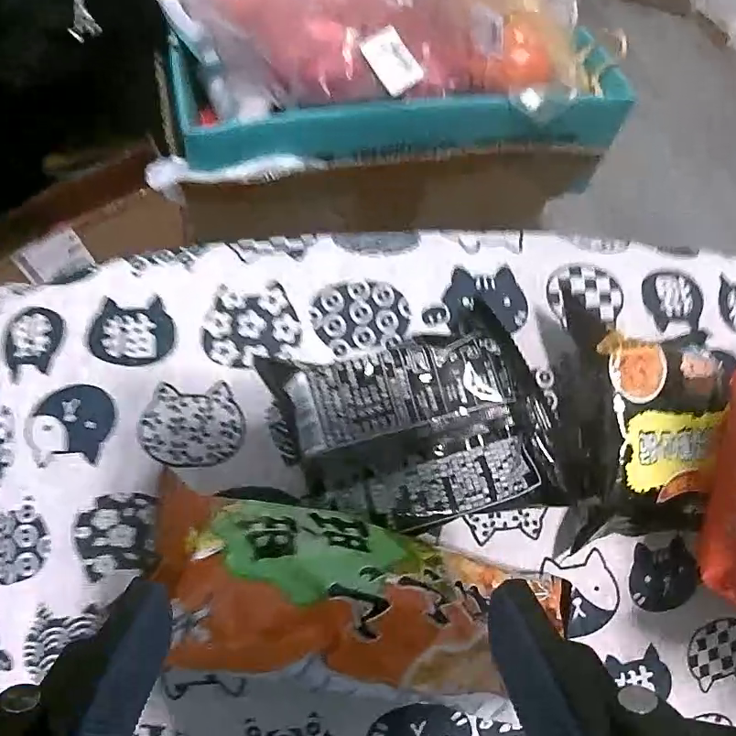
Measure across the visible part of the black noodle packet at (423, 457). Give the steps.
Actual span ~ 6.5 cm
Edge pixels: (393, 346), (441, 524)
Span in pixels = sqrt((441 - 393)**2 + (524 - 346)**2) = 184 px
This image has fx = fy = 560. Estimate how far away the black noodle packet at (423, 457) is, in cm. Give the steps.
Distance from the camera = focal length * actual span / span in pixels = 560 * 6.5 / 184 = 19.8 cm
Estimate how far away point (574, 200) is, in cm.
75.5
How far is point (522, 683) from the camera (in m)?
0.091
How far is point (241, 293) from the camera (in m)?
0.232
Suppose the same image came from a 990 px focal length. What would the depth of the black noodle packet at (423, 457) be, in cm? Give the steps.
Distance from the camera = focal length * actual span / span in pixels = 990 * 6.5 / 184 = 35.0 cm
